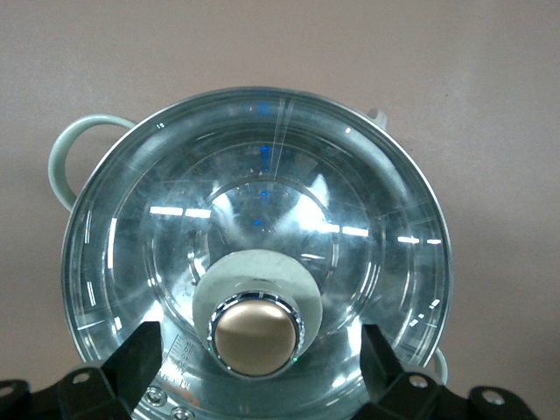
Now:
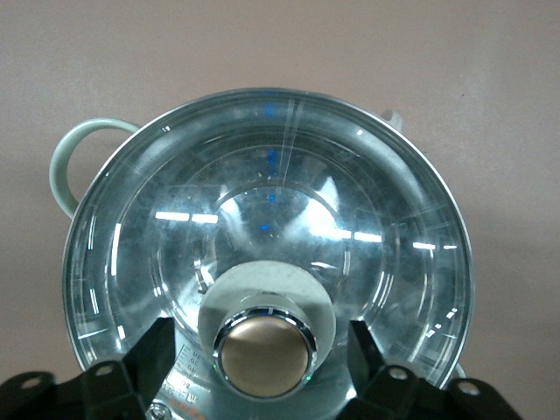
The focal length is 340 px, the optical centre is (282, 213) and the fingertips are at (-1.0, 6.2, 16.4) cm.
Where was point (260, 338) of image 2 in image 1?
[251, 320]
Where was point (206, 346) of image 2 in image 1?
[200, 330]
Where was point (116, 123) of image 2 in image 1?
[113, 119]
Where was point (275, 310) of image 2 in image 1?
[265, 294]
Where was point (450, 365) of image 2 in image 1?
[429, 351]
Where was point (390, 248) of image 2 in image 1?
[376, 240]
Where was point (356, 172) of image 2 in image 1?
[343, 167]
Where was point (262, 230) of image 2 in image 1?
[254, 224]
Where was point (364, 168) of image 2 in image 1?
[350, 163]
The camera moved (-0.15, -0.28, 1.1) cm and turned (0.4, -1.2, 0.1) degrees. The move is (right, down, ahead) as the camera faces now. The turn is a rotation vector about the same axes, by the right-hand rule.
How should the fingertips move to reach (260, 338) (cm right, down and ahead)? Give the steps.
Match in image 1: (251, 320)
Lens distortion: small
With the camera's turn undone = (251, 320) rotated by (-0.4, 1.2, -0.1) degrees = (258, 322)
Parallax in y = 322 − 338 = -16 px
Pixels from centre = 322 − 213 = 109 px
Depth = (focal length × move down − pixels from centre × move ahead) / parallax = (340 × (-0.28) − 109 × 1.1) / (-16) = (-95.2 − 119.9) / (-16) = -215.1 / (-16) = 13.4 cm
Right of the camera = (x − centre x) × depth / focal length = (260 − 282) × 13.4 / 340 = -0.9 cm
Down from the camera = (y − centre y) × depth / focal length = (338 − 213) × 13.4 / 340 = 4.9 cm
From the fingertips = (right, down, depth) − fingertips = (-0.9, 4.9, 13.4) − (-1.0, 6.2, 16.4) = (0.1, -1.3, -3.0) cm
Would the fingertips close on that exact spot? maybe
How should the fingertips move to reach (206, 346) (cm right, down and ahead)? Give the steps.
Match in image 1: (200, 330)
Lens distortion: small
With the camera's turn undone = (200, 330) rotated by (-0.4, 1.2, -0.1) degrees = (208, 332)
Parallax in y = 332 − 346 = -14 px
Pixels from centre = 332 − 213 = 119 px
Depth = (focal length × move down − pixels from centre × move ahead) / parallax = (340 × (-0.28) − 119 × 1.1) / (-14) = (-95.2 − 130.9) / (-14) = -226.1 / (-14) = 16.1 cm
Right of the camera = (x − centre x) × depth / focal length = (206 − 282) × 16.1 / 340 = -3.6 cm
Down from the camera = (y − centre y) × depth / focal length = (346 − 213) × 16.1 / 340 = 6.3 cm
From the fingertips = (right, down, depth) − fingertips = (-3.6, 6.3, 16.1) − (-1.0, 6.2, 16.4) = (-2.6, 0.1, -0.3) cm
Would the fingertips close on that exact spot? maybe
